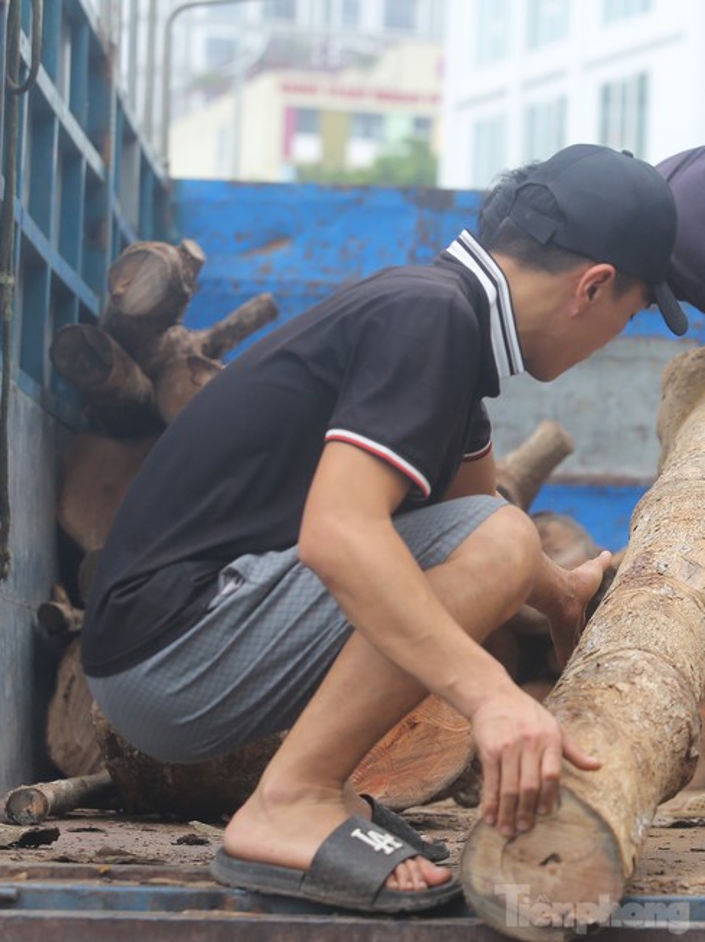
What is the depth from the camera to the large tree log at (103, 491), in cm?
523.0
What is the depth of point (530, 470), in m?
6.219
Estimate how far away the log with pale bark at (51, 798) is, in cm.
399.5
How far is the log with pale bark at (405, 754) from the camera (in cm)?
427.7
